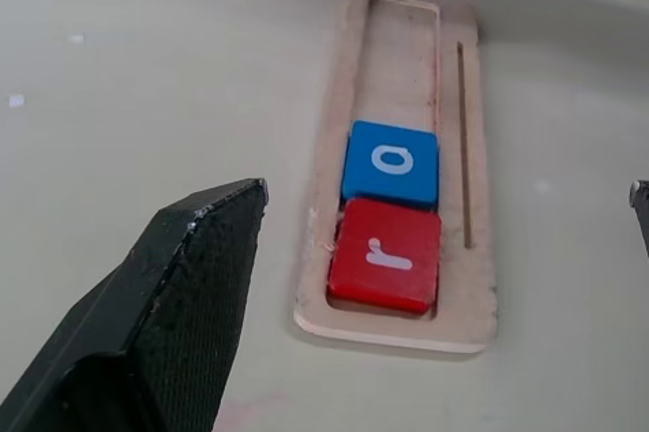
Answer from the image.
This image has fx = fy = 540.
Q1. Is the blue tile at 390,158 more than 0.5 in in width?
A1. yep

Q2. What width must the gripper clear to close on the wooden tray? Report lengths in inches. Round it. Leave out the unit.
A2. 2

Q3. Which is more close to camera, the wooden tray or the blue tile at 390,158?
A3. blue tile

